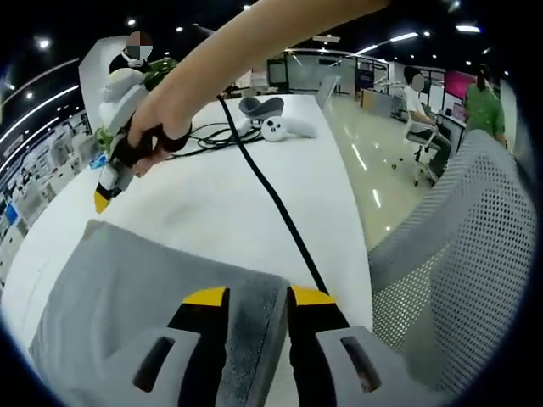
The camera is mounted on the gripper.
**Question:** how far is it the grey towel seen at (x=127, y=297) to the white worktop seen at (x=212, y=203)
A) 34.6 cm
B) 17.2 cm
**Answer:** B) 17.2 cm

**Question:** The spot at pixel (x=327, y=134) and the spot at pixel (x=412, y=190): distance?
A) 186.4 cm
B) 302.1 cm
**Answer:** A) 186.4 cm

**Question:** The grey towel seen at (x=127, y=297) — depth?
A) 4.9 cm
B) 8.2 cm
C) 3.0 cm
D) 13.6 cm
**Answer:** D) 13.6 cm

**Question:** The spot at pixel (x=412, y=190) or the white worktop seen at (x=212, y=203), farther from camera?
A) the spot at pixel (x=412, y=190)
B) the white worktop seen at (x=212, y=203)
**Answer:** A) the spot at pixel (x=412, y=190)

